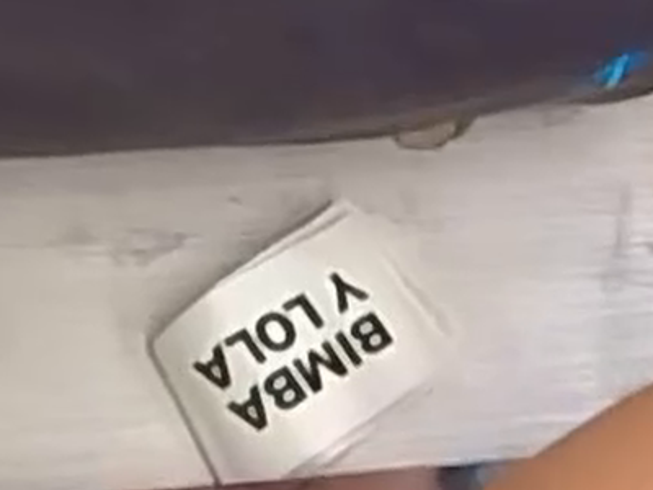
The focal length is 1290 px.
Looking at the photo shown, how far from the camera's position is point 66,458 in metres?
0.272

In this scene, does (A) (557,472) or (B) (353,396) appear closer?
(A) (557,472)

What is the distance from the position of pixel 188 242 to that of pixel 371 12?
10.1 cm

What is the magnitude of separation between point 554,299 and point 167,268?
8.7cm

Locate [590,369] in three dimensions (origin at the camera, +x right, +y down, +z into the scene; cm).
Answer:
(5.8, 2.7, 28.0)

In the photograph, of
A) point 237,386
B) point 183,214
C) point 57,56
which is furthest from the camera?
point 183,214

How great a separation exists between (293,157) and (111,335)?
5.8cm

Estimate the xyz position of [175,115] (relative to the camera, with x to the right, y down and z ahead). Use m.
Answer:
(-0.025, -0.022, 0.223)

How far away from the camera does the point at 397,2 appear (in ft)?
0.677

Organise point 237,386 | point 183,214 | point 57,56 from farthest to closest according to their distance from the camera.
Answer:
point 183,214
point 237,386
point 57,56

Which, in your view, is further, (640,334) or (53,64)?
(640,334)

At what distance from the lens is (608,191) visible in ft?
0.981

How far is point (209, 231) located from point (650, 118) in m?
0.107

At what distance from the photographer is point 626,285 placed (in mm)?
290

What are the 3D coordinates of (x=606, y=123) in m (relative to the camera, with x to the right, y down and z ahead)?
(0.066, -0.029, 0.307)

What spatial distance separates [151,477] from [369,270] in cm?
6.4

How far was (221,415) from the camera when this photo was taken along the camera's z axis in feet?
0.884

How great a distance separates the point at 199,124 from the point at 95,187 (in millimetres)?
79

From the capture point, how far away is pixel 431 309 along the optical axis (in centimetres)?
27.8

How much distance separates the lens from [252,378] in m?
0.269

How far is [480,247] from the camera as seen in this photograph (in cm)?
29.3

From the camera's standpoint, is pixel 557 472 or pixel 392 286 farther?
pixel 392 286

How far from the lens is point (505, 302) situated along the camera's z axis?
0.285 metres
